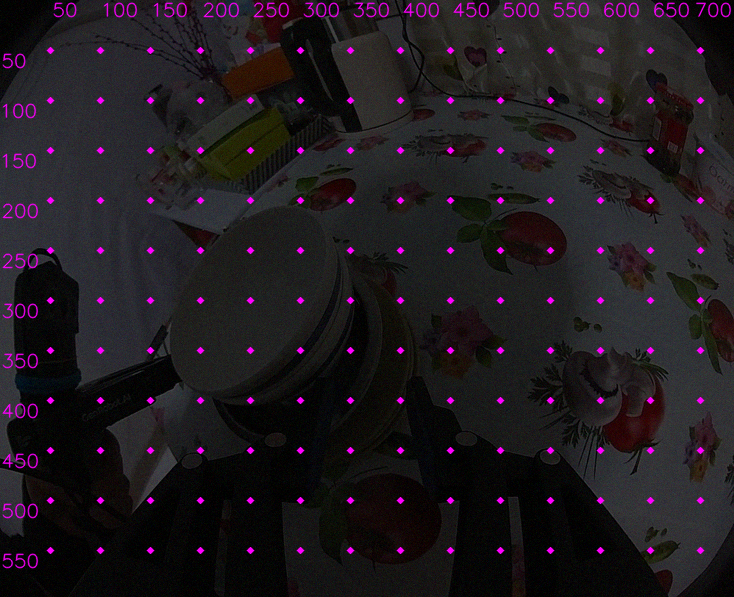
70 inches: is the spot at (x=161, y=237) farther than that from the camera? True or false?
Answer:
False.
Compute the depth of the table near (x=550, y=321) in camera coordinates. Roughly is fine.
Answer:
7 inches.
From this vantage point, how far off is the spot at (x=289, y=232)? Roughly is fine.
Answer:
6 inches.
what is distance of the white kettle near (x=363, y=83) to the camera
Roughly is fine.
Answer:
13 inches.
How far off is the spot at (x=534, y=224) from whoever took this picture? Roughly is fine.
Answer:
9 inches.
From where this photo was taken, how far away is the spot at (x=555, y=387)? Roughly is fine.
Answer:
6 inches.
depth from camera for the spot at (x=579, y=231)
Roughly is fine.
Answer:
8 inches.
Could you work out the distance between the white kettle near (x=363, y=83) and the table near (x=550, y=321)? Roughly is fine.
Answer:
16 inches.
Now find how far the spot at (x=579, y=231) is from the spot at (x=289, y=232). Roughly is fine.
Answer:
10 inches.
